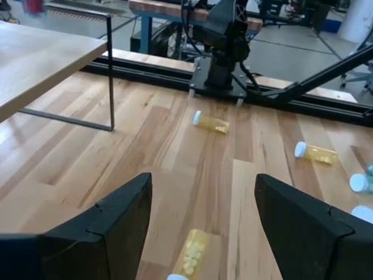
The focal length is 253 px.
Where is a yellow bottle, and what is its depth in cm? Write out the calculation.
Position in the image: (192, 250)
Edge pixels: (180, 253), (200, 262)
Size in the image = sqrt((200 - 180)^2 + (262 - 253)^2) = 22 px
True size: about 2.2 cm
Distance from the camera = focal length * true size / size in the image = 253 * 2.2 / 22 = 25.3 cm
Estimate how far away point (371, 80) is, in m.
2.974
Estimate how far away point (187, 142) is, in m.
0.420
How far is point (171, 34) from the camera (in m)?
2.197
